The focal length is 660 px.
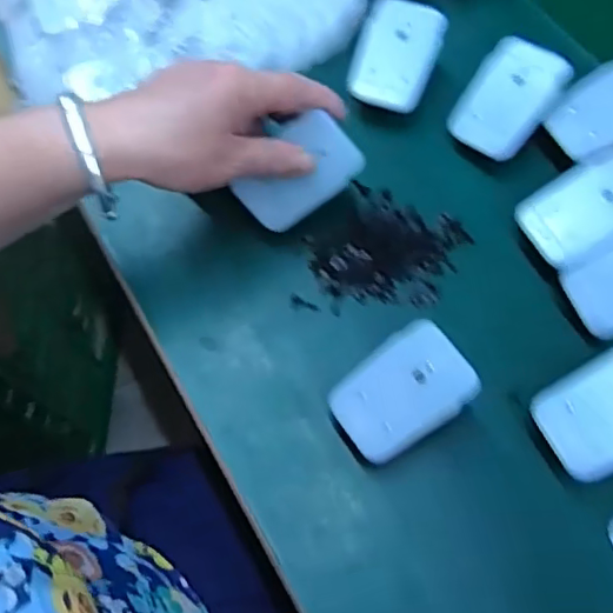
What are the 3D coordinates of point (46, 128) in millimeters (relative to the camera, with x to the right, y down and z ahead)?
(-124, -85, 307)

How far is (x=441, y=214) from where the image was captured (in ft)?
1.376

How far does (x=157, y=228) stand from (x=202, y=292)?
5.2 centimetres

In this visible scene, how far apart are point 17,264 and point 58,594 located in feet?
1.982

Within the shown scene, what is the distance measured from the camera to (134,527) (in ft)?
1.431

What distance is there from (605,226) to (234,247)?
214 millimetres

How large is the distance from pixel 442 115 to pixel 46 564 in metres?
0.345

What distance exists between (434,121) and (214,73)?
172mm

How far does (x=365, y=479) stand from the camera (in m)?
0.360

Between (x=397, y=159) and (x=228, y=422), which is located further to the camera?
(x=397, y=159)

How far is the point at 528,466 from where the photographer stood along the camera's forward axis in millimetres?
362

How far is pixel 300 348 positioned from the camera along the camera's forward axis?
1.279 feet

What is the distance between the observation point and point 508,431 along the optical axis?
0.370 m

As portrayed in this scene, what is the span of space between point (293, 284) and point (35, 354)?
0.558 metres

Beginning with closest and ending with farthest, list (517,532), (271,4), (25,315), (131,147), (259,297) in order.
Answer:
(131,147), (517,532), (259,297), (271,4), (25,315)

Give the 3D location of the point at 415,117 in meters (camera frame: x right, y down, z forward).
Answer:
(0.071, -0.125, 0.441)

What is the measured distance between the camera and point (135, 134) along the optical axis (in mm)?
310

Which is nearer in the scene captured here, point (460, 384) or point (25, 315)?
point (460, 384)

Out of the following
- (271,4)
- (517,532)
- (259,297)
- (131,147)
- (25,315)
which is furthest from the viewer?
(25,315)

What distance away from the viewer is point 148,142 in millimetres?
310

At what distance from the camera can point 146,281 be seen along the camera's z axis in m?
0.411

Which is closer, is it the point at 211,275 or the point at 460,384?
the point at 460,384

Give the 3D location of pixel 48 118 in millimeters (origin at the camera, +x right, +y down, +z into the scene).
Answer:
(-124, -91, 310)
